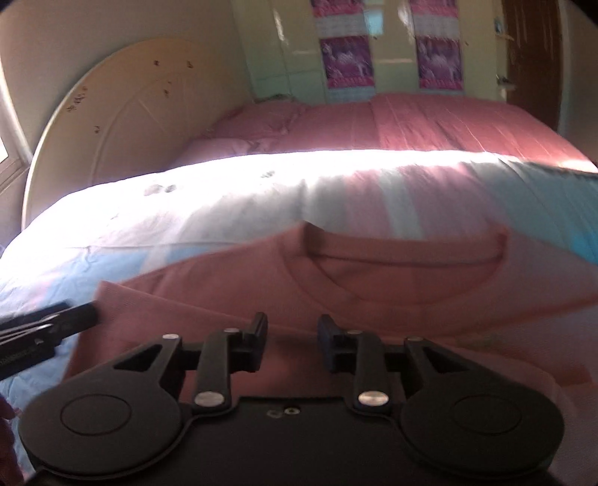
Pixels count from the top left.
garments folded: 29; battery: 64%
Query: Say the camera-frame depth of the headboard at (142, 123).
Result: Around 97 centimetres.
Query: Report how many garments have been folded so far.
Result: 29 garments
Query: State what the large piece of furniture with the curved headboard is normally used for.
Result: It is normally used for sleeping or resting on.
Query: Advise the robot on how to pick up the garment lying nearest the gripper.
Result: Pinch the fabric gently and lift slowly.
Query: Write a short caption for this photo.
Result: Gripper over a pink shirt in a bedroom
